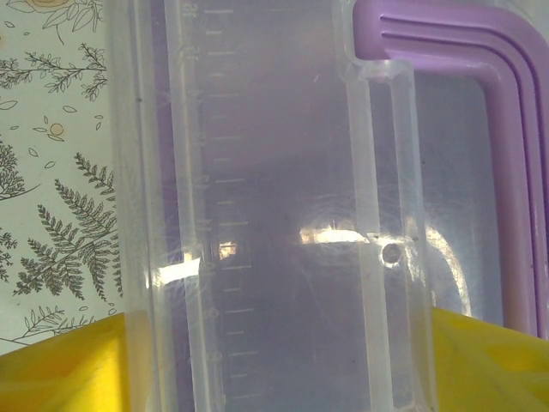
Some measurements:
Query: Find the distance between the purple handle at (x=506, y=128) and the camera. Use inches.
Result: Roughly 8.0 in.
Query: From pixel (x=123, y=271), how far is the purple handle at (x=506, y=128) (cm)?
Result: Roughly 25.0 cm.
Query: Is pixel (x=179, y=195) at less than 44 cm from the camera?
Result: Yes.
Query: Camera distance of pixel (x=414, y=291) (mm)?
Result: Roughly 204 mm.
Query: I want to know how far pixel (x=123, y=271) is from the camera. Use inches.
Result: Roughly 7.8 in.
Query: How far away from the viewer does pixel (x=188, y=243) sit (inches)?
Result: Roughly 7.5 in.
